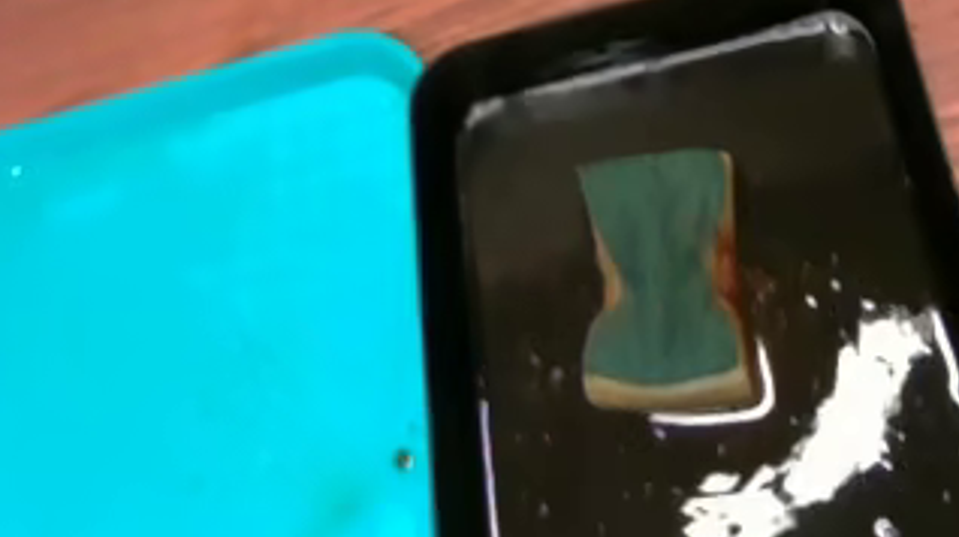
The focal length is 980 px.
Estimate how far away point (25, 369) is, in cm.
43.8
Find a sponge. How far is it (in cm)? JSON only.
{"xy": [667, 279], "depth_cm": 34.5}
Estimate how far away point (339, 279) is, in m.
0.411
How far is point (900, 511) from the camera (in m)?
0.317
